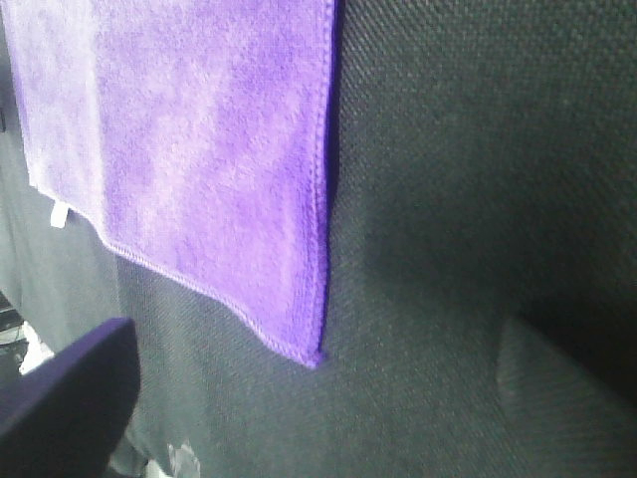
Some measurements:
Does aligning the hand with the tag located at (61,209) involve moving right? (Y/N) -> N
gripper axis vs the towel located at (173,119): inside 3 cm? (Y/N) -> N
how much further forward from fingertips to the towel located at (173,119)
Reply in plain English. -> The forward offset of the towel located at (173,119) from the gripper's fingertips along the approach axis is 10.5 cm.
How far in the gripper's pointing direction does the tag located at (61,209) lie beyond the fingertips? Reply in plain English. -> Along where the gripper points, the separation between its tips and the tag located at (61,209) is 22.9 cm.
